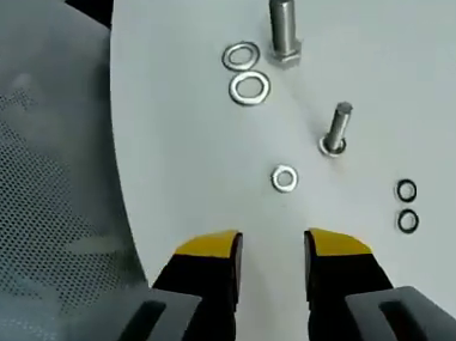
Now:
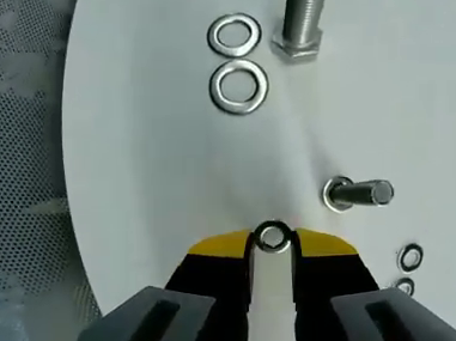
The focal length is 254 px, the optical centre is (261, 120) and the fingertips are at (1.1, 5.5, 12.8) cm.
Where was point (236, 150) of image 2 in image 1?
[254, 129]
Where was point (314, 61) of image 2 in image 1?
[300, 63]
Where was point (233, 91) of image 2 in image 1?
[246, 91]
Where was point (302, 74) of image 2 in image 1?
[294, 73]
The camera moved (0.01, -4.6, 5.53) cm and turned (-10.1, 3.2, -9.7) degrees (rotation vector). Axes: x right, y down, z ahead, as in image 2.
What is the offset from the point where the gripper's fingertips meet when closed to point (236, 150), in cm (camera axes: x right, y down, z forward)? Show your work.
Match in image 1: (254, 129)
Lens distortion: small
Without the rotation = (254, 129) rotated by (10.1, -3.2, 9.7) degrees = (242, 82)
Shift in y = 82 - 150 = -68 px
Pixels from centre = 82 - 120 = -38 px
Depth = (focal length * move down - pixels from centre * move ahead) / shift = (254 * (-4.6) - (-38) * 5.53) / (-68) = (-1168.4 - (-210.14)) / (-68) = -958.26 / (-68) = 14.1 cm
Right of the camera = (x - centre x) * depth / focal length = (236 - 261) * 14.1 / 254 = -1.4 cm
Down from the camera = (y - centre y) * depth / focal length = (150 - 120) * 14.1 / 254 = 1.7 cm
From the fingertips = (right, down, depth) - fingertips = (-1.4, 1.7, 14.1) - (1.1, 5.5, 12.8) = (-2.5, -3.8, 1.3) cm
Between the fingers? no
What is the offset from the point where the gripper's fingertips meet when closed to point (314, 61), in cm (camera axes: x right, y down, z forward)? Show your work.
Match in image 1: (300, 63)
Lens distortion: small
Without the rotation = (300, 63) rotated by (10.1, -3.2, 9.7) degrees = (301, 21)
Shift in y = 21 - 61 = -40 px
Pixels from centre = 21 - 120 = -99 px
Depth = (focal length * move down - pixels from centre * move ahead) / shift = (254 * (-4.6) - (-99) * 5.53) / (-40) = (-1168.4 - (-547.47)) / (-40) = -620.93 / (-40) = 15.5 cm
Right of the camera = (x - centre x) * depth / focal length = (314 - 261) * 15.5 / 254 = 3.2 cm
Down from the camera = (y - centre y) * depth / focal length = (61 - 120) * 15.5 / 254 = -3.6 cm
From the fingertips = (right, down, depth) - fingertips = (3.2, -3.6, 15.5) - (1.1, 5.5, 12.8) = (2.1, -9.1, 2.7) cm
Between the fingers? no
